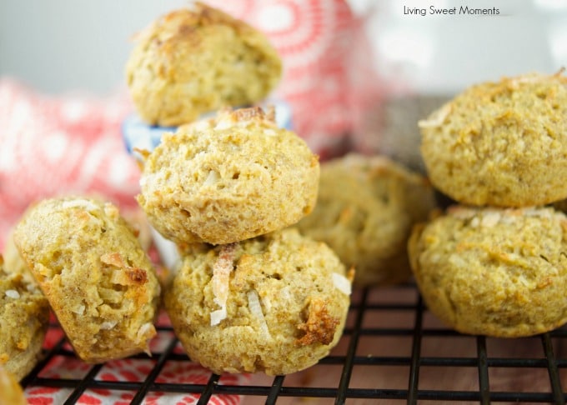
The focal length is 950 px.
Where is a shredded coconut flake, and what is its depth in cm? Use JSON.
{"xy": [222, 281], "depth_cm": 26.0}
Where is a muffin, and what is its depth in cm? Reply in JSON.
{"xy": [260, 303], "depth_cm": 25.9}
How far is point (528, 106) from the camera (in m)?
0.271
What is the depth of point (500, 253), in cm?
27.0
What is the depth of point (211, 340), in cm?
26.2
